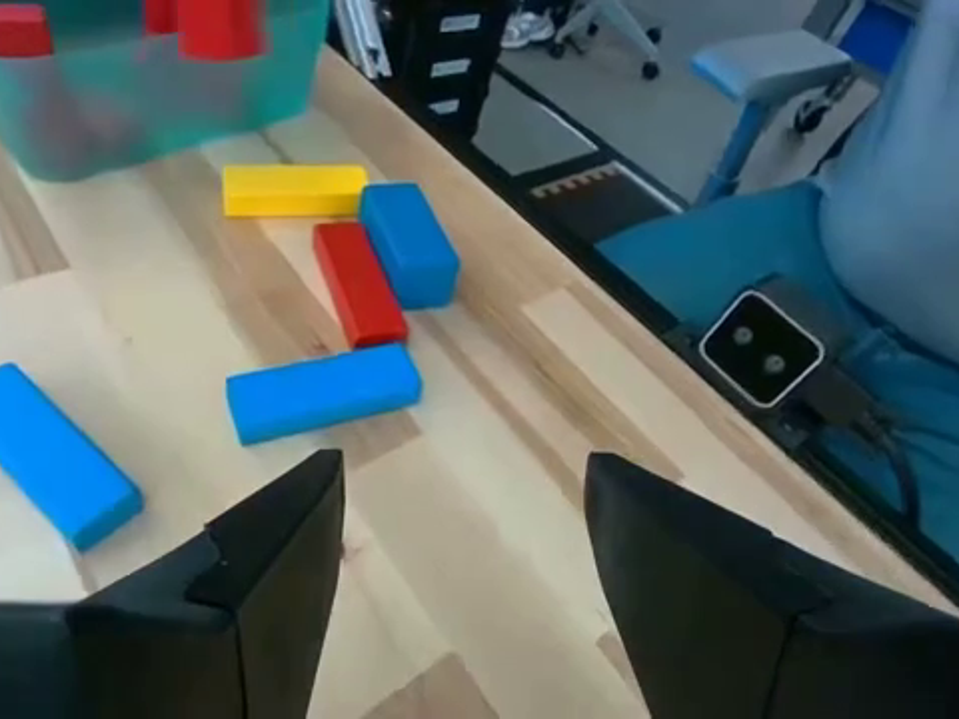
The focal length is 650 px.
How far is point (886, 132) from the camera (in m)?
0.604
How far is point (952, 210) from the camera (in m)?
0.545
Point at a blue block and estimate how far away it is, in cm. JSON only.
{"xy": [78, 490], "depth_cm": 20.9}
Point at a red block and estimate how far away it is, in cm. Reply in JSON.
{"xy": [368, 310], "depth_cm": 28.3}
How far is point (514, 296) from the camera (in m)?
0.329
